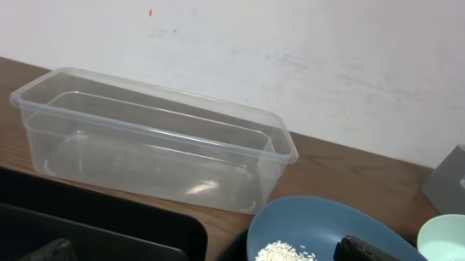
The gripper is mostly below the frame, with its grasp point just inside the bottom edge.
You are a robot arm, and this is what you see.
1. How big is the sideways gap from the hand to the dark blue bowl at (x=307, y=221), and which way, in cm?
Right: 12.2 cm.
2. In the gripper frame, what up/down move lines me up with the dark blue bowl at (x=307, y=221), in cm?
Down: 14.6 cm.
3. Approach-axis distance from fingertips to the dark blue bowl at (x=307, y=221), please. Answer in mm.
192 mm.
